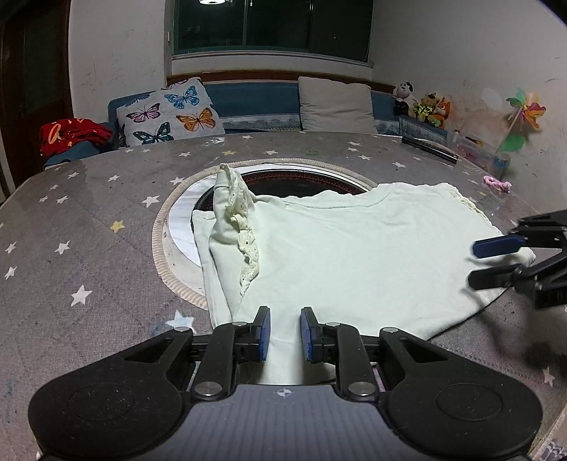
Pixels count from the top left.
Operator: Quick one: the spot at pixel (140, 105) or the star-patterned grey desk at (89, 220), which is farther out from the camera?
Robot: spot at pixel (140, 105)
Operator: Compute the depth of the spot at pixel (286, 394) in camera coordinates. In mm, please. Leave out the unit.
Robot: 59
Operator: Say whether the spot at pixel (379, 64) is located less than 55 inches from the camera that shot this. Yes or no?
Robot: no
